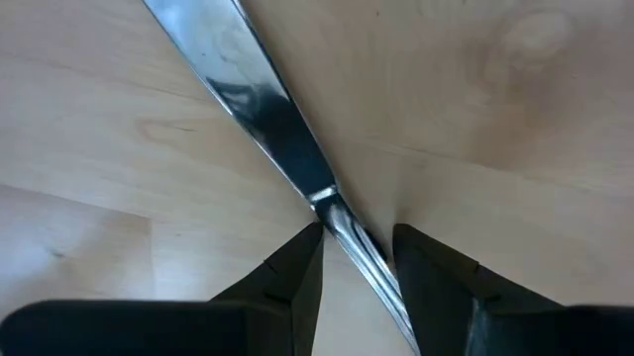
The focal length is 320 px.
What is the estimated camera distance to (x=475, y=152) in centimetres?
9.4

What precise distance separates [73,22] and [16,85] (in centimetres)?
3.1

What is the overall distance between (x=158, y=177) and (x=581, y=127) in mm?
130

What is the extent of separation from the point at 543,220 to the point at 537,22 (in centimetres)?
5.9

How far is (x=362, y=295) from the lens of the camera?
0.12m

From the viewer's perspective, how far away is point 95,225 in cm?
12.2

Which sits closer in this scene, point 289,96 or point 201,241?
point 289,96

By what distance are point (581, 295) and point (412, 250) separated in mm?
78

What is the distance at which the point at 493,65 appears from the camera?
0.08 meters

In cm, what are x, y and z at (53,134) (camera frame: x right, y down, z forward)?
(-8.9, -1.6, 10.6)

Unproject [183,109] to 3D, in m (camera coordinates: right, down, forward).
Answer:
(-0.041, -0.022, 0.098)

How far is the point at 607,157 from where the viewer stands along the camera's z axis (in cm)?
9.1

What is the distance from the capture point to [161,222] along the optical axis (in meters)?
0.12

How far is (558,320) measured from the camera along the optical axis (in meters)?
0.04

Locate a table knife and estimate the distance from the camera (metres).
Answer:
[267,109], 0.093 metres

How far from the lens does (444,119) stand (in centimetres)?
9.1
